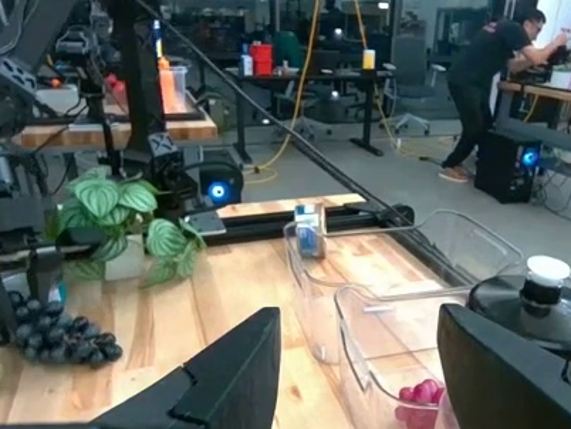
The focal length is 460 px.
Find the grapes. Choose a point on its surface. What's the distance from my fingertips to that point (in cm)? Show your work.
Where the fingertips would meet: pixel (369, 333), depth ~ 10.9 cm
Grapes: pixel (51, 337), depth ~ 47.0 cm
Ahead = object depth - fingertip depth = 47.0 - 10.9 = 36.1 cm
Right of the fingertips ~ -29.1 cm
Down from the fingertips ~ 6.6 cm
Total distance = sqrt(ahead**2 + right**2 + down**2) = sqrt(36.1**2 + (-29.1)**2 + 6.6**2) = 46.8 cm
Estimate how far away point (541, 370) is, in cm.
7.2
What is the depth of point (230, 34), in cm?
413.8
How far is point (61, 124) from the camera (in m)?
1.595
